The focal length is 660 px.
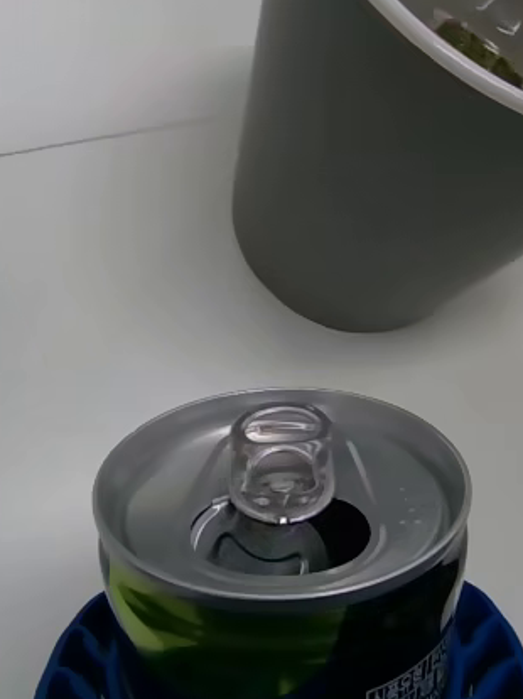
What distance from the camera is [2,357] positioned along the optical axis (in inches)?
14.00

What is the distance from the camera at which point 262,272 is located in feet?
1.27

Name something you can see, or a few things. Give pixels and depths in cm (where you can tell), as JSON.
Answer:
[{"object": "gray bin", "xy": [383, 201], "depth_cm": 26.3}, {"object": "can", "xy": [280, 556]}]

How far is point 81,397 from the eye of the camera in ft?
1.18

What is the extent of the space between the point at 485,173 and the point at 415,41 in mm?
56

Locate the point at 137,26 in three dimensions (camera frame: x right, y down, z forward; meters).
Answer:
(-0.080, -0.208, 0.438)

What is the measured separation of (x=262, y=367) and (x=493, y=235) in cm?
16.4

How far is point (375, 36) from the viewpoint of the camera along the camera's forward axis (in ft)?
0.66

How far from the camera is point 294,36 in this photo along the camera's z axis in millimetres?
233

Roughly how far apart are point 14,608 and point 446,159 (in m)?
0.28

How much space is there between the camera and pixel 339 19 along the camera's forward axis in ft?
0.68

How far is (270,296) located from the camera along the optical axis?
0.40 m

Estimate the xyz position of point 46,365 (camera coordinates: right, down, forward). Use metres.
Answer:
(-0.114, 0.009, 0.359)

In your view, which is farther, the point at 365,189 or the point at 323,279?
the point at 323,279

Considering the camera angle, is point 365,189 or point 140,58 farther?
point 140,58

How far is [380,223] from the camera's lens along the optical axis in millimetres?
276

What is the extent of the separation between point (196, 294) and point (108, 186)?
0.272ft

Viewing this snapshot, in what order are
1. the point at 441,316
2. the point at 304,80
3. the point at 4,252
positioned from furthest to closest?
the point at 441,316, the point at 4,252, the point at 304,80
